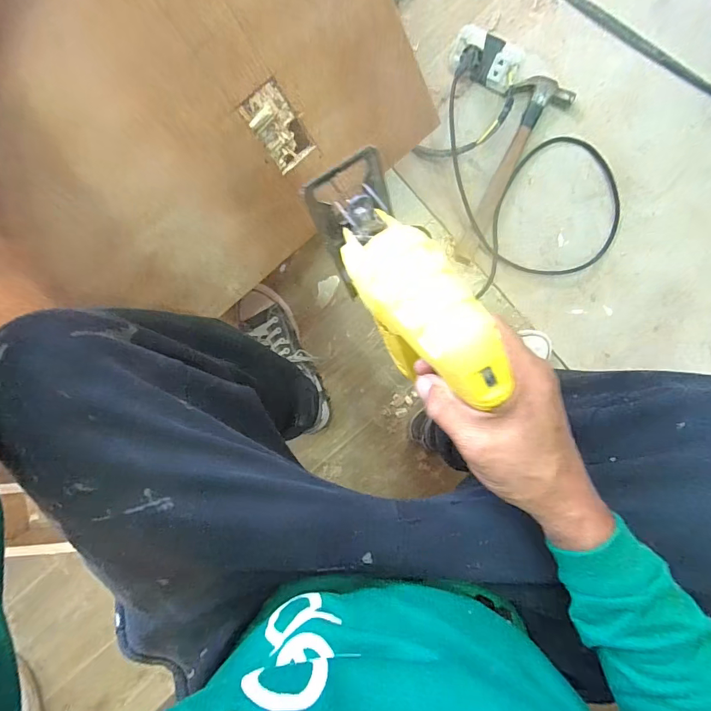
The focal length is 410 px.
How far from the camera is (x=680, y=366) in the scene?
0.716 m

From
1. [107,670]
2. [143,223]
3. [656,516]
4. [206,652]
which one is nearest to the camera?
[656,516]

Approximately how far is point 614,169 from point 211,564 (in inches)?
32.56

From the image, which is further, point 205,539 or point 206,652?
point 206,652

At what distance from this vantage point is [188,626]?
0.370 m

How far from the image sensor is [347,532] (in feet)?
1.119

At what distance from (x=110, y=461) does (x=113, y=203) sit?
252mm

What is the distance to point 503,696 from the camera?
0.799ft

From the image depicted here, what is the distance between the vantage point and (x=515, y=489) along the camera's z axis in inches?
10.46

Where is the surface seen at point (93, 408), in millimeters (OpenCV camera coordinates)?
(-193, 39, 300)

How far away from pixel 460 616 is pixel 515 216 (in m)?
0.630

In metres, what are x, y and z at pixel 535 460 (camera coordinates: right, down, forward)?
(0.114, 0.066, 0.258)

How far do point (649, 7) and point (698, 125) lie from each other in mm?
205

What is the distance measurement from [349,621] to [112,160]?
0.447 m

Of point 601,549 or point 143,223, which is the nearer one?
point 601,549

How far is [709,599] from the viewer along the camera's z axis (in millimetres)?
296

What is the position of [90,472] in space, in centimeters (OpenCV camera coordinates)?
(-19.8, 8.8, 30.6)

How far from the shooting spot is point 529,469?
10.22 inches

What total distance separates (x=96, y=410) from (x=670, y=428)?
442mm

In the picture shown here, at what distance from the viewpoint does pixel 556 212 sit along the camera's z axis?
0.712 m

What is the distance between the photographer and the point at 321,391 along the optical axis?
72.4cm

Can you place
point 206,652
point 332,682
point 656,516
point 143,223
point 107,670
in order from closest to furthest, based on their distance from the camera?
point 332,682, point 656,516, point 206,652, point 143,223, point 107,670

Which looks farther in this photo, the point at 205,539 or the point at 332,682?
the point at 205,539
